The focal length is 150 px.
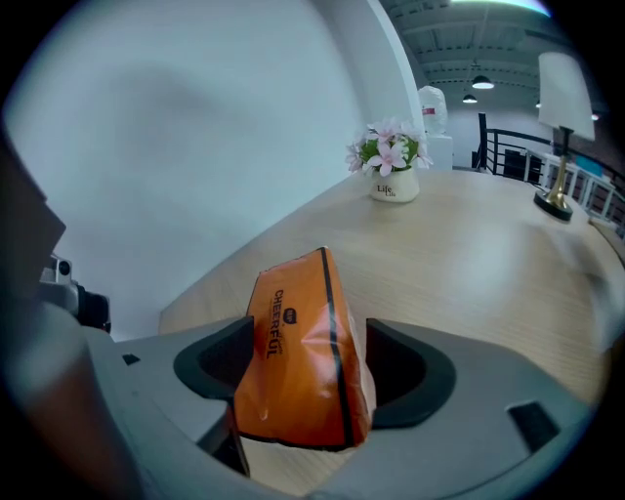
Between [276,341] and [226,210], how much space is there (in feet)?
1.220

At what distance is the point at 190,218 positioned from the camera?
30.5 cm

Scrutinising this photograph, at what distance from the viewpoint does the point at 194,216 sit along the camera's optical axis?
31.1 centimetres

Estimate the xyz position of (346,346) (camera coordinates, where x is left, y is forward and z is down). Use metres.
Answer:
(-0.024, 0.081, 0.062)

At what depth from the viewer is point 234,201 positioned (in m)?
0.372

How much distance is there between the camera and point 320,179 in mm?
562

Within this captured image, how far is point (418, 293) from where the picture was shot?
0.146 m

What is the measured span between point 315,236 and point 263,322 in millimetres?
243

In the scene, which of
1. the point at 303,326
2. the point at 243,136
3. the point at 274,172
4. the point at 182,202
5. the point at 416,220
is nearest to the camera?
the point at 303,326

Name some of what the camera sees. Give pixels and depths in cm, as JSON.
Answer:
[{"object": "pack", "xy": [299, 332], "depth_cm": 8.2}]

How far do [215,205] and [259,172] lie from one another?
15.9 cm

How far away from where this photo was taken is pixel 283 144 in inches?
16.54

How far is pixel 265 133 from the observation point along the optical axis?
370mm

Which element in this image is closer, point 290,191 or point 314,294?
point 314,294

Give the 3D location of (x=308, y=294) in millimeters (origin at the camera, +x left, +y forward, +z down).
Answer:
(0, 108, 36)

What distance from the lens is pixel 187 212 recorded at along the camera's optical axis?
0.974ft

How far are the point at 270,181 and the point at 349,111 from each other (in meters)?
0.598

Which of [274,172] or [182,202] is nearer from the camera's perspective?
[182,202]
